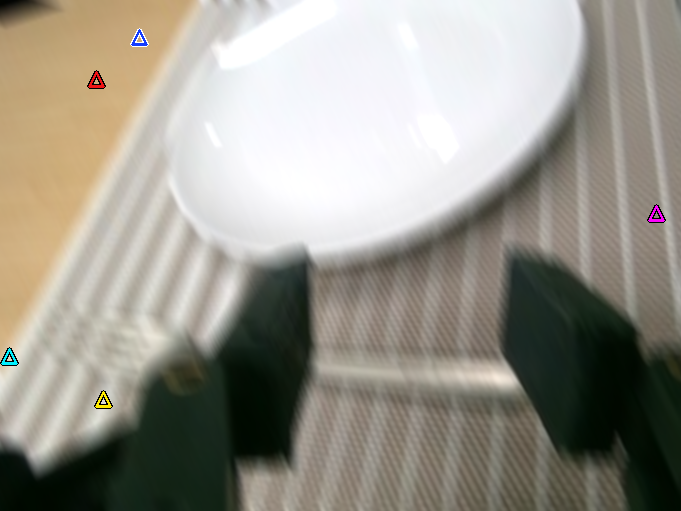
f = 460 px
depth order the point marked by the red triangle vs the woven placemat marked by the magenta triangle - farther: The point marked by the red triangle
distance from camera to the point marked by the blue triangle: 37.3cm
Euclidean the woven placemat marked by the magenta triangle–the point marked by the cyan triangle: 29.9cm
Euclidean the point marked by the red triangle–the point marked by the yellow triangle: 26.6cm
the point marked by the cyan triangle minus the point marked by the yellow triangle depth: 3.8cm
